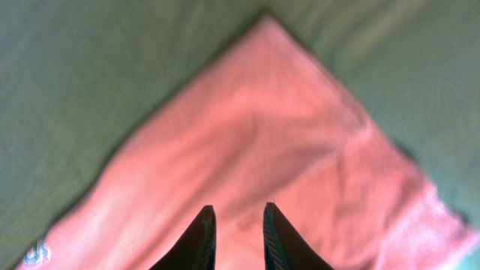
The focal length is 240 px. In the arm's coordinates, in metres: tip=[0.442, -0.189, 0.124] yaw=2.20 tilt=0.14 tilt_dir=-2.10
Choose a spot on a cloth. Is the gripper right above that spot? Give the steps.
Cloth: at (264, 136)
Spot straight below the gripper: (247, 130)
Error right in the picture ≈ 0.016 m
Error up in the picture ≈ -0.005 m
Picture right, in the arm's axes = (cos(yaw), sin(yaw)) = (cos(2.20), sin(2.20)) = (-0.589, 0.808)
Picture up, in the arm's axes = (-sin(yaw), cos(yaw)) = (-0.808, -0.589)
Move = error right × picture right + error up × picture up = 0.016 × (-0.589, 0.808) + (-0.005) × (-0.808, -0.589) = (-0.005, 0.016) m
Target = tip + move = (0.442, -0.189) + (-0.005, 0.016) = (0.437, -0.173) m
Distance to move = √((-0.005)² + 0.016²) = 0.017 m
Lined up (within 0.02 m)? 0.017 < 0.02, so yes
